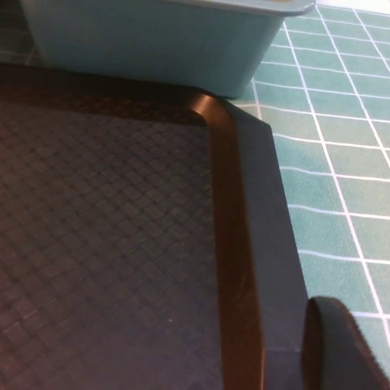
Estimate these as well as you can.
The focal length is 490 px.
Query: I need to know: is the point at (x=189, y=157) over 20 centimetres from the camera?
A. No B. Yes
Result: B. Yes
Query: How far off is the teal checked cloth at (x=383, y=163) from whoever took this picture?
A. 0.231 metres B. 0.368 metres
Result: B. 0.368 metres
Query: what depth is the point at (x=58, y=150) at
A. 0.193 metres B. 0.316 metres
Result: B. 0.316 metres
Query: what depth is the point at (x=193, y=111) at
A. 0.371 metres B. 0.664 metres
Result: A. 0.371 metres
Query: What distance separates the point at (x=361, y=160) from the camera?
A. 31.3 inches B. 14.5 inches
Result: B. 14.5 inches
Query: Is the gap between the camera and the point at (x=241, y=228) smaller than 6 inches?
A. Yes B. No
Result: B. No
